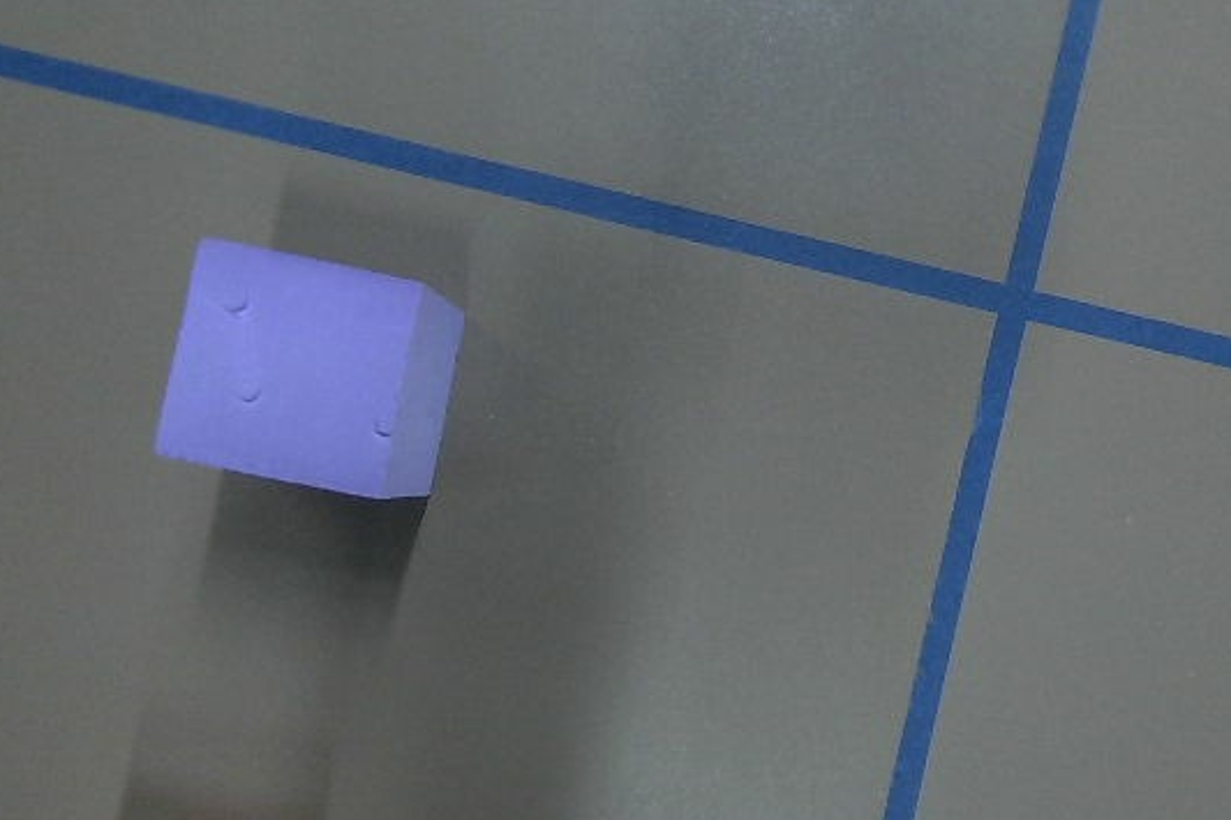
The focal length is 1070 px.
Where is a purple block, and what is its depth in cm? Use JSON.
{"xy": [315, 368], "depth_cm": 28.6}
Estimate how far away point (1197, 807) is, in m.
0.36
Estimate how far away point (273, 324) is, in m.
0.29
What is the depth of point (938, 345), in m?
0.35
